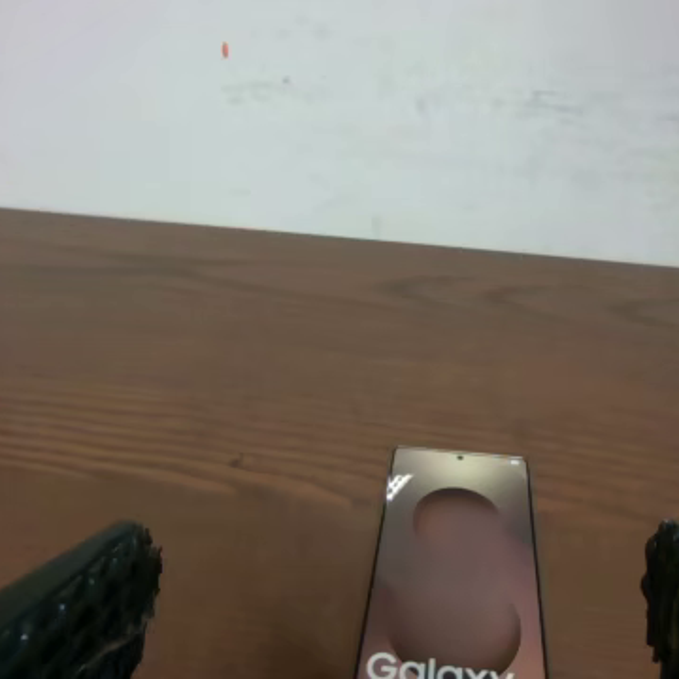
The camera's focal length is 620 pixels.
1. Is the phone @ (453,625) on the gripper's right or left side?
Right
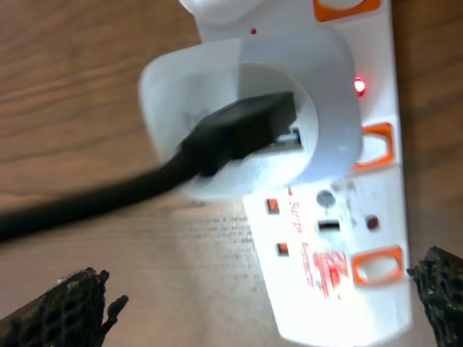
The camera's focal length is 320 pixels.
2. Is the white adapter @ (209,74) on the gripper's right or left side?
Left
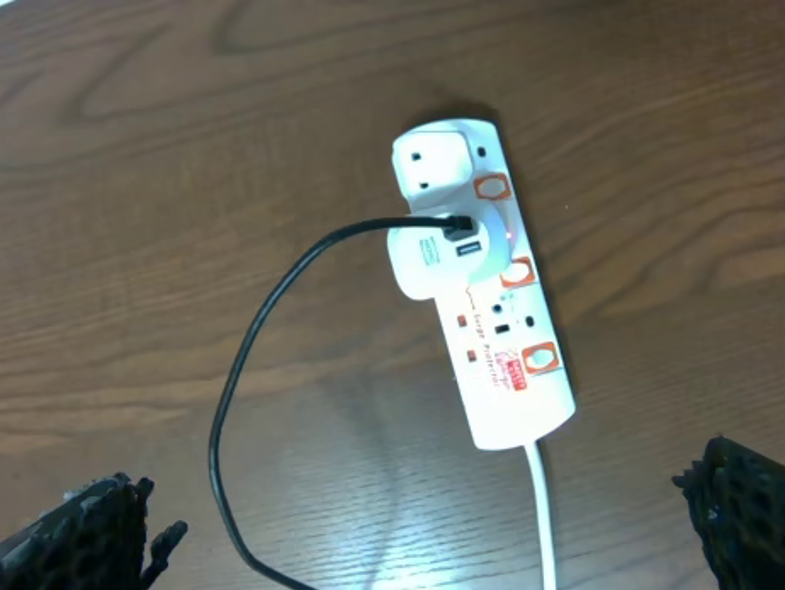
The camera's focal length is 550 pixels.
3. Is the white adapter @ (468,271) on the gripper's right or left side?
Right
